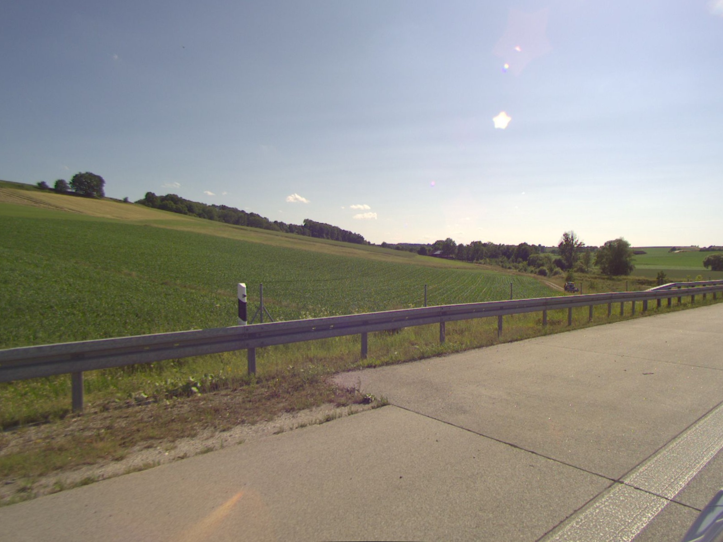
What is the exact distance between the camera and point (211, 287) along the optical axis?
2286 inches

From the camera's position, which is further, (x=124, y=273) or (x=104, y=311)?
(x=124, y=273)

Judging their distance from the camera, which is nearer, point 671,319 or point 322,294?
point 671,319

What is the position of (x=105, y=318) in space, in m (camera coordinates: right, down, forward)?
(-19.83, 3.50, 35.42)

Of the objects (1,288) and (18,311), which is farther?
(1,288)

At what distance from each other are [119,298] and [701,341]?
44774 millimetres

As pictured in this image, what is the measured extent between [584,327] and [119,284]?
167ft

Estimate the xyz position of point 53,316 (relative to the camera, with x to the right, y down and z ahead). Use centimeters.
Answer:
(-2301, 332, 3437)

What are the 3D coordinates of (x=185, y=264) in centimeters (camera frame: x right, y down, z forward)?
(-3072, -111, 7967)

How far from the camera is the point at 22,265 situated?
52368 millimetres

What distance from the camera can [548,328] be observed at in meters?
10.3

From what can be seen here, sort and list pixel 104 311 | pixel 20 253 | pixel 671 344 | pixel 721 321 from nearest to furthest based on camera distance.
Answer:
pixel 671 344 < pixel 721 321 < pixel 104 311 < pixel 20 253

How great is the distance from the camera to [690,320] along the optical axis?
12371 mm

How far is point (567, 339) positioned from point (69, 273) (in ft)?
190

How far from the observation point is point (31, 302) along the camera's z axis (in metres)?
36.1

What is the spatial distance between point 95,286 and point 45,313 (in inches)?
493

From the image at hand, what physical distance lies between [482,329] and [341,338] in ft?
11.1

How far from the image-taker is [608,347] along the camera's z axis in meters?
8.26

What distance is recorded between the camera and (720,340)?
8855mm

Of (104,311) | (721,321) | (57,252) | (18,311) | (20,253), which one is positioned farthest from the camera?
(57,252)

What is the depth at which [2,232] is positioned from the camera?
80157 millimetres

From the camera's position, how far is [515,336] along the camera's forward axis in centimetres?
931

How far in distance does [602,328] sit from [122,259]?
256 feet
